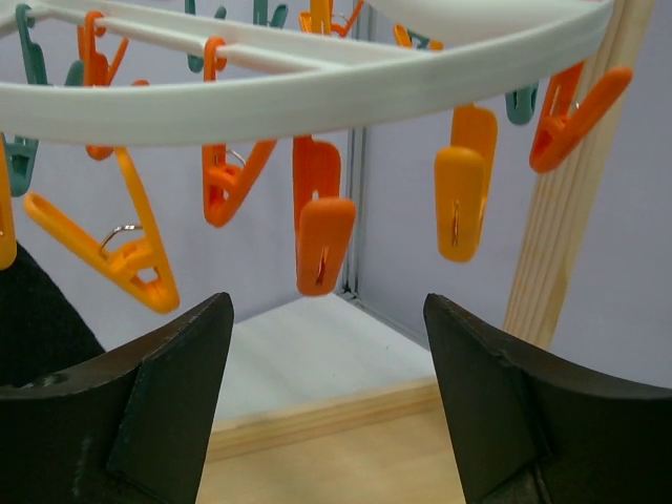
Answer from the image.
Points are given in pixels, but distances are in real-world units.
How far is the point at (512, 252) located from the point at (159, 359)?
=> 60.3 centimetres
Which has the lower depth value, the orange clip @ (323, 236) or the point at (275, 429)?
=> The orange clip @ (323, 236)
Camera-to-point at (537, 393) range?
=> 7.2 centimetres
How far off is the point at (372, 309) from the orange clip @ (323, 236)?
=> 73.9 centimetres
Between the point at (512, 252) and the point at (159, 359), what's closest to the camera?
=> The point at (159, 359)
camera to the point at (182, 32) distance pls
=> 17.7 centimetres
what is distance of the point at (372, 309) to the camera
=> 85.0 centimetres
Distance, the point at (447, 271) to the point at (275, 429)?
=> 39.5 centimetres
